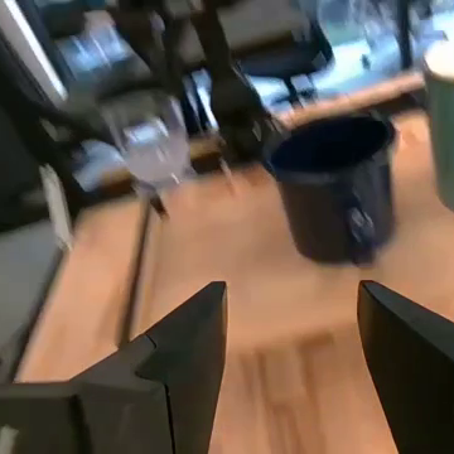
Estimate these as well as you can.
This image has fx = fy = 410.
How far is the black mug at (328, 163) displaced sideways from the gripper fingers? Use inches. Positive means right.

2.0

How far into the scene is the black mug at (328, 163), counting from the camera? Use inches.

14.1

